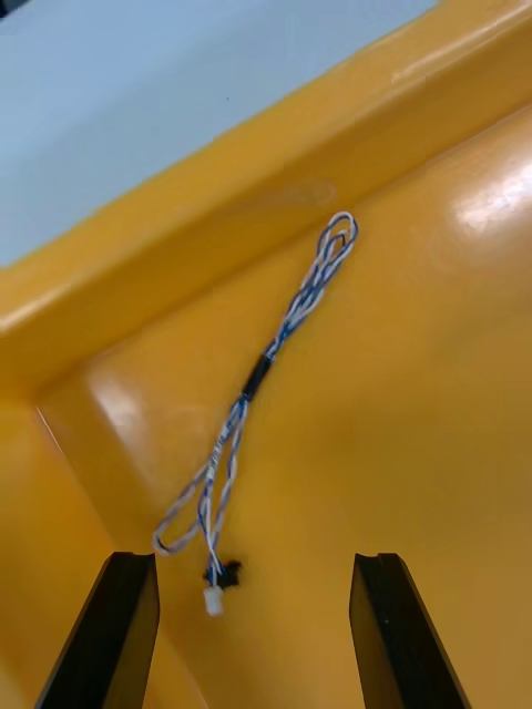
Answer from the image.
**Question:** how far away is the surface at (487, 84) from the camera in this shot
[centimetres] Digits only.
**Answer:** 12.9

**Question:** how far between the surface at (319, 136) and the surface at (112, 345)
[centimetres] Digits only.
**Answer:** 11.2

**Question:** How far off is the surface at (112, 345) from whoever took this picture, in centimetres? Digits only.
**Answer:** 17.6

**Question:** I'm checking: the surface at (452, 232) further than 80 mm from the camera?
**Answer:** yes

